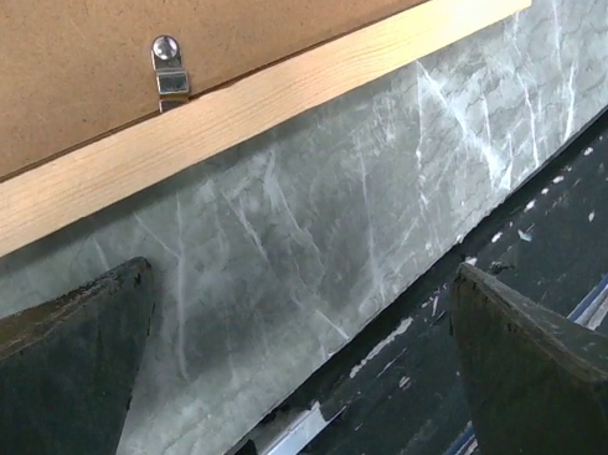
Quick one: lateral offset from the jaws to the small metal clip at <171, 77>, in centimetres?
Left by 3 centimetres

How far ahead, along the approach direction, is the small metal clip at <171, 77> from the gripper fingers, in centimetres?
3 centimetres

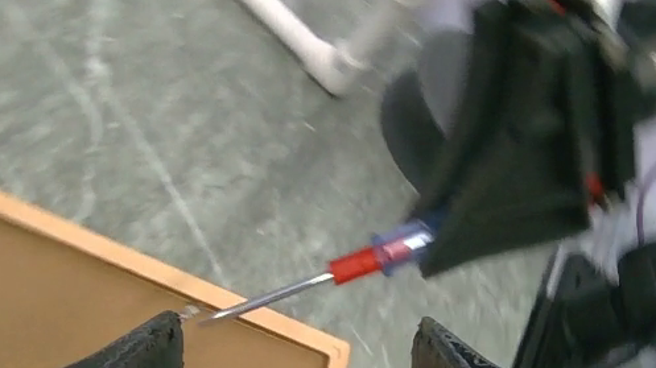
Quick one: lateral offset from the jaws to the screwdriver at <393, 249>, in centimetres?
Right by 4 centimetres

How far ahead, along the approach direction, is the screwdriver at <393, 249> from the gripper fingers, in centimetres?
10 centimetres

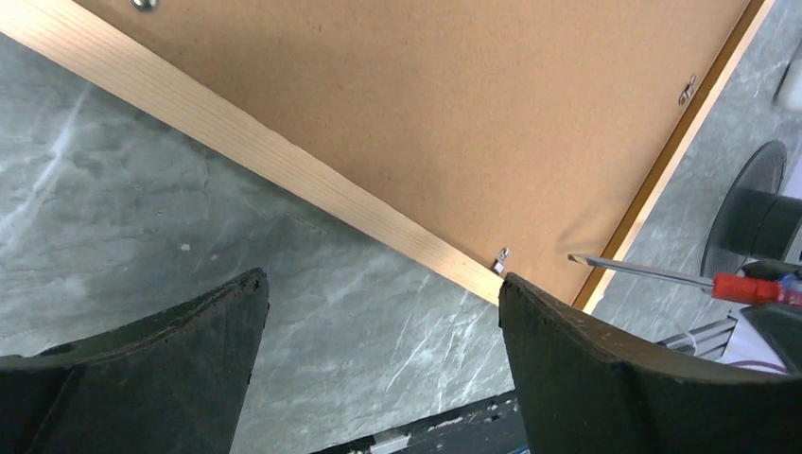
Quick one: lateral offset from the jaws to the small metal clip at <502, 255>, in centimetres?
Right by 6 centimetres

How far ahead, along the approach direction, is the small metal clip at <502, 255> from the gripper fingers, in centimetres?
6 centimetres

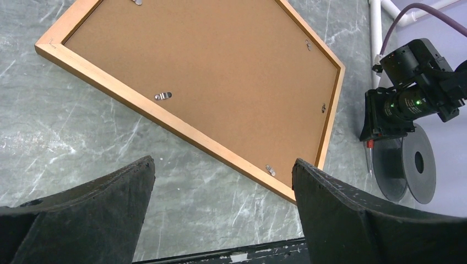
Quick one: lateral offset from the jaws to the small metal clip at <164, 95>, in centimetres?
Left by 8 centimetres

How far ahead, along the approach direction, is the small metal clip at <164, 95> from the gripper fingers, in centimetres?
14 centimetres

